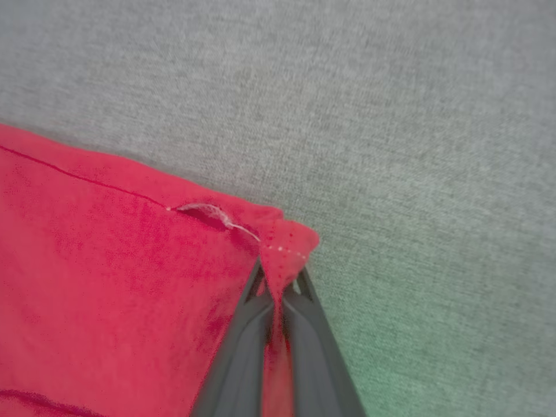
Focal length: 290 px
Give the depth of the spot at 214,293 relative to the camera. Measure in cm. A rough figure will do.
Estimated at 10 cm.
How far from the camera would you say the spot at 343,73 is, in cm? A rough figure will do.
The spot at 343,73 sits about 12 cm away.
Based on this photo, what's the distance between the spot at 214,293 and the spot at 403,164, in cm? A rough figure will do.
The distance is about 9 cm.
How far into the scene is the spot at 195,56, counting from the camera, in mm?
Approximately 127 mm.
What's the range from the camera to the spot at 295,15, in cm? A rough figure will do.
Maybe 13 cm.
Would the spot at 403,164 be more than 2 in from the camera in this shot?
Yes.
